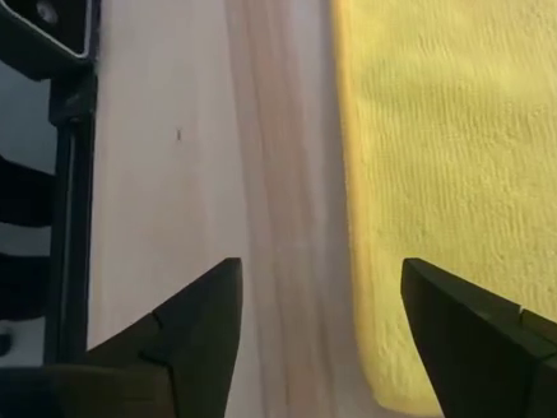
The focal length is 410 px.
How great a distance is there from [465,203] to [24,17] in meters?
0.18

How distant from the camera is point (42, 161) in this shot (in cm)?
19.5

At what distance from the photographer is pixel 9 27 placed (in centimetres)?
16.2

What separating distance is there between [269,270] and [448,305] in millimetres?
81

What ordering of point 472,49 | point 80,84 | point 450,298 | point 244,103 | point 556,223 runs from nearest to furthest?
1. point 450,298
2. point 556,223
3. point 472,49
4. point 244,103
5. point 80,84

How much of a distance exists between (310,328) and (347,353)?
1.5 centimetres

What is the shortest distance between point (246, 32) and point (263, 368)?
14.0 centimetres

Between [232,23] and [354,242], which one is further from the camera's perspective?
[232,23]

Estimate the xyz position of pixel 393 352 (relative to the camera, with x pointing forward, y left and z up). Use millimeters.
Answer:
(131, -37, -46)

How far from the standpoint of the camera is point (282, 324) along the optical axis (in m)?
0.15

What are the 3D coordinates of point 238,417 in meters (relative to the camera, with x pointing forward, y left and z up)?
(0.145, 0.014, -0.073)

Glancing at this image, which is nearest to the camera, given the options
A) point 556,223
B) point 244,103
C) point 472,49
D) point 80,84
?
point 556,223

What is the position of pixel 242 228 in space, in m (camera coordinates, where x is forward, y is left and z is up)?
(0.162, 0.014, -0.008)

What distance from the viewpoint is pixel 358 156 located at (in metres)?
0.15

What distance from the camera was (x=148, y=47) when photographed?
197 mm

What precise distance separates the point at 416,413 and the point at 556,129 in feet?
0.34

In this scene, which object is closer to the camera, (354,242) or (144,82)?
(354,242)

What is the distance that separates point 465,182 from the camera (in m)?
0.14

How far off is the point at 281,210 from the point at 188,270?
44mm

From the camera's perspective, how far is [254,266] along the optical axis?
15.7cm

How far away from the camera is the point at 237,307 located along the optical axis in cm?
9.4

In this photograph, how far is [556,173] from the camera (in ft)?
0.44
